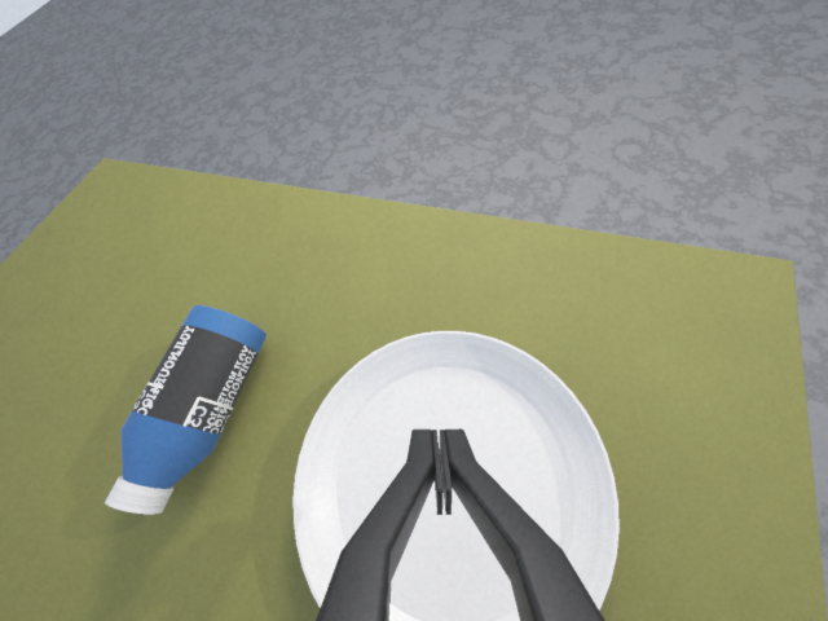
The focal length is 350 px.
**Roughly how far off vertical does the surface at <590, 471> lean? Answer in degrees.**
46

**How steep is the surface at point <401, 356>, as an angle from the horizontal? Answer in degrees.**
44

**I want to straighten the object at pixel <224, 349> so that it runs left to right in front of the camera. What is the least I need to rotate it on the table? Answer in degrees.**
75

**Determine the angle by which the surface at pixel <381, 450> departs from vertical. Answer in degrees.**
90

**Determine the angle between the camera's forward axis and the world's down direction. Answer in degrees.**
29

